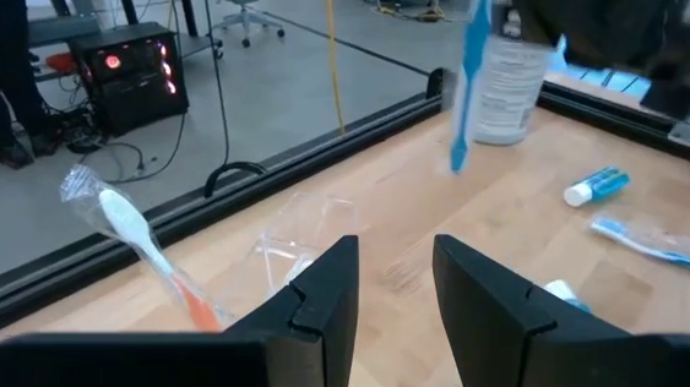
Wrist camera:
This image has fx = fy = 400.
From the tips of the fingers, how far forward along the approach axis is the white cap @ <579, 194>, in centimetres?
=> approximately 31.6 centimetres
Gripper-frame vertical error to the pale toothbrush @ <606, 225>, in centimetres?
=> down 13.6 centimetres
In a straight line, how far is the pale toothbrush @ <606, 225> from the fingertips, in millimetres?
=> approximately 406 millimetres
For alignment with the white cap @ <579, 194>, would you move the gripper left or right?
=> right
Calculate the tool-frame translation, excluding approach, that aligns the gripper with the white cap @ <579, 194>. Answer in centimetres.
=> right 23.8 centimetres; down 11.2 centimetres
